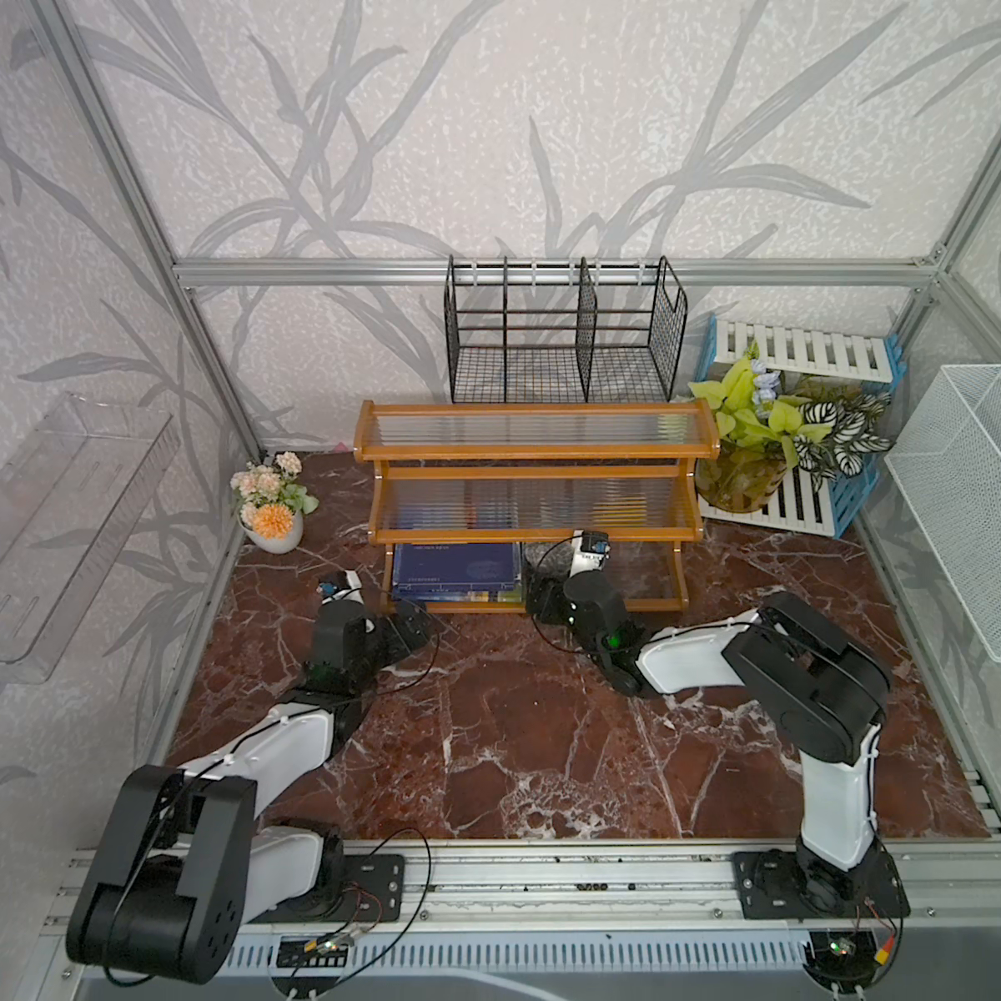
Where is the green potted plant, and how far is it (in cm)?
(747, 466), 107.3 cm
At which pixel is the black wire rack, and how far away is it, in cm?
(519, 329), 107.1 cm
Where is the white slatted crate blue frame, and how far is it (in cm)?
(802, 359), 98.7 cm
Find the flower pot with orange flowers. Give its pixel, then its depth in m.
(272, 508), 0.997 m
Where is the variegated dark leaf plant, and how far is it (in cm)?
(850, 413), 91.3 cm
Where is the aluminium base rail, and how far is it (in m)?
(996, 879), 0.771 m
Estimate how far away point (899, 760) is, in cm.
85.4
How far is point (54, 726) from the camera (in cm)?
75.2
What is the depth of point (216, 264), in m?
0.948
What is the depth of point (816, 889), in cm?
66.1
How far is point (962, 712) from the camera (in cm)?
94.1
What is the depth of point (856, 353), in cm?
99.3
